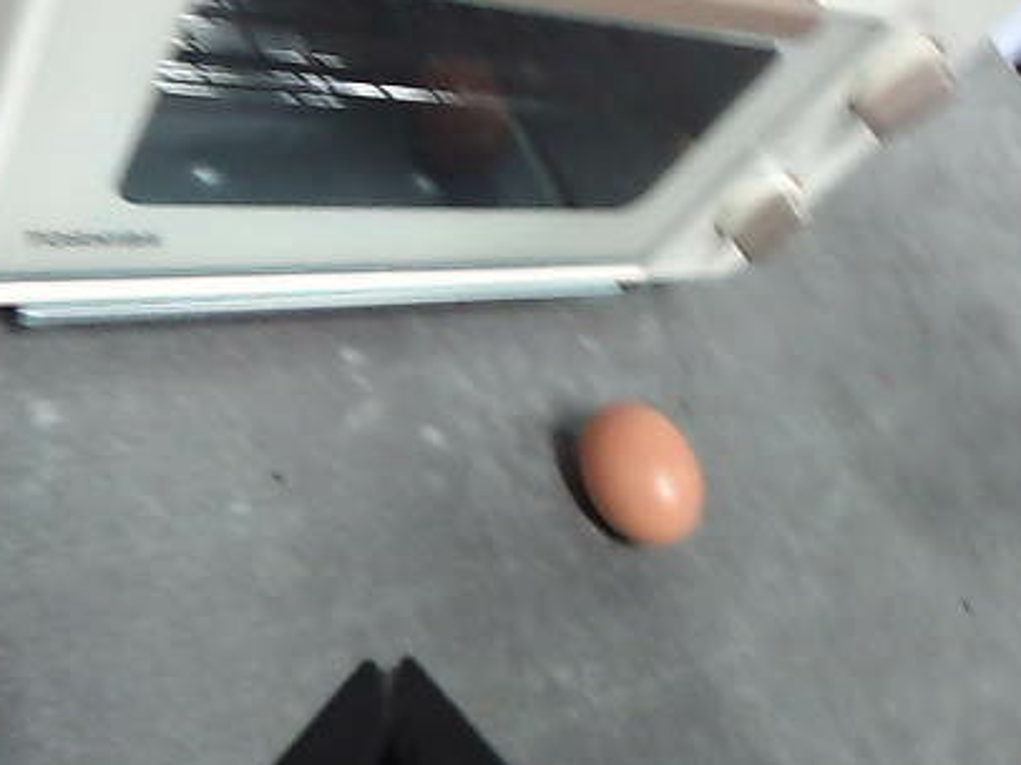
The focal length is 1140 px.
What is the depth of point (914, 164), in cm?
78.8
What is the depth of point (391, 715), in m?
0.11
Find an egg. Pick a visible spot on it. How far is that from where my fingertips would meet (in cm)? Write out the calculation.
Where the fingertips would meet: at (400, 691), depth ≈ 12.3 cm
Egg: at (645, 471), depth ≈ 44.1 cm
Forward = object depth − fingertip depth = 44.1 − 12.3 = 31.8 cm
Right of the fingertips ≈ 9.7 cm
Down from the fingertips ≈ -0.8 cm
Total distance = √(forward² + right² + down²) = √(31.8² + 9.7² + (-0.8)²) = 33.3 cm
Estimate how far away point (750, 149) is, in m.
0.45
